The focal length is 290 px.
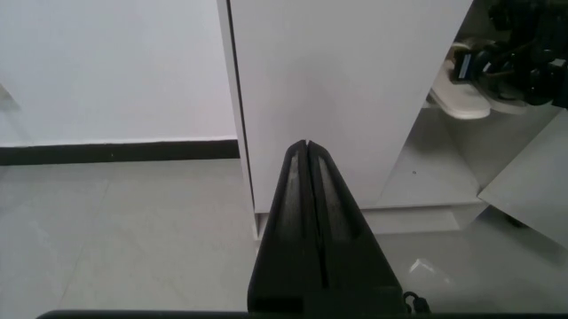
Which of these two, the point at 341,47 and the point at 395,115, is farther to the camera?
the point at 395,115

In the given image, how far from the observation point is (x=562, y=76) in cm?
32.2

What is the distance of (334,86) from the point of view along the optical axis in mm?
348

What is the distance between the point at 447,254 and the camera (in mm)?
676

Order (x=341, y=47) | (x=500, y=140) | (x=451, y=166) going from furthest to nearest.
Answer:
(x=451, y=166)
(x=500, y=140)
(x=341, y=47)

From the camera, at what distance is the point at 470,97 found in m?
0.411

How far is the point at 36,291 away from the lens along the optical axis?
0.613m

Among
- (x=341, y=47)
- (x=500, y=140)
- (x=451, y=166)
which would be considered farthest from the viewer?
(x=451, y=166)

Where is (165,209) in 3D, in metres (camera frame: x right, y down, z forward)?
(-0.290, 0.118, 0.724)

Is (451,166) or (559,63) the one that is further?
(451,166)

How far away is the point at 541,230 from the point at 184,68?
758 millimetres

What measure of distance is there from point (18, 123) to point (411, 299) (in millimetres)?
982

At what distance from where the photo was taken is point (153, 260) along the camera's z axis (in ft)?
2.141

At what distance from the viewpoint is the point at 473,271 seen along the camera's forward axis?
0.654 m

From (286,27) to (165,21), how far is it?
35.7 cm

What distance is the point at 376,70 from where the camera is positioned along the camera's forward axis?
13.17 inches

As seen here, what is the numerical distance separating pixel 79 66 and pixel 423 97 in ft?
2.142

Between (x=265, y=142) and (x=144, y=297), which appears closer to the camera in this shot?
(x=265, y=142)

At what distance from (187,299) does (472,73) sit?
2.166 feet

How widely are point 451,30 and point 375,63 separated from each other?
81 millimetres

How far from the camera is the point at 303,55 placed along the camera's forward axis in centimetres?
31.4

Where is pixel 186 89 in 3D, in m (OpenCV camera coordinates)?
(-0.211, -0.164, 0.646)

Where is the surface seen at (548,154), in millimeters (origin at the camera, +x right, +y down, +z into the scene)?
(424, -12, 454)
